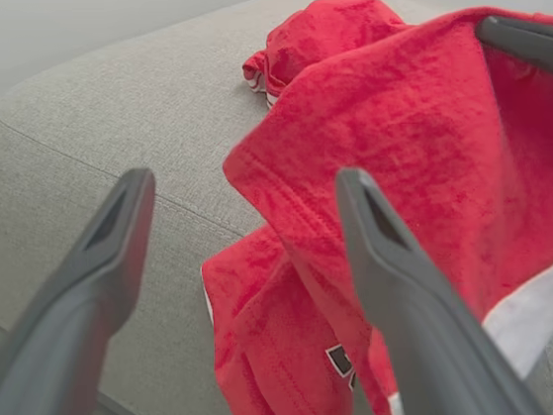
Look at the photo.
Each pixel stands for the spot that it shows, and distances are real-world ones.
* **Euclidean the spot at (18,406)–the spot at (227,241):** 28.5cm
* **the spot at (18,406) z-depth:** 6.1cm
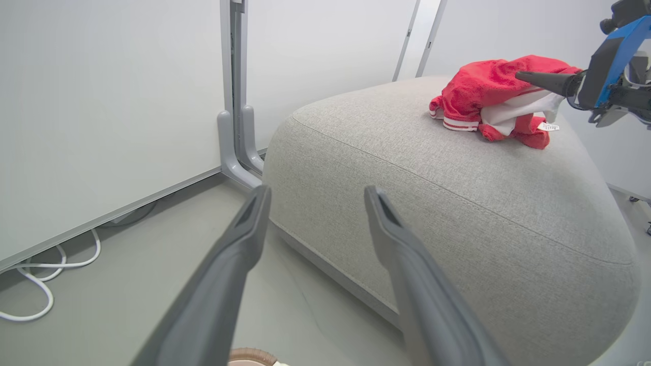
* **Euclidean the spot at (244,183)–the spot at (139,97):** 32.2cm
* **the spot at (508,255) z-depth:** 27.5cm
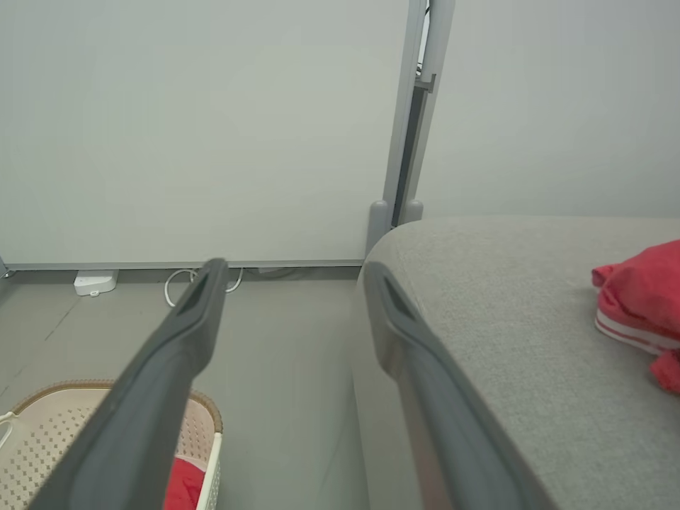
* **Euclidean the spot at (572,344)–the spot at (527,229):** 21.1cm
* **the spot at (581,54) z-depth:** 67.2cm
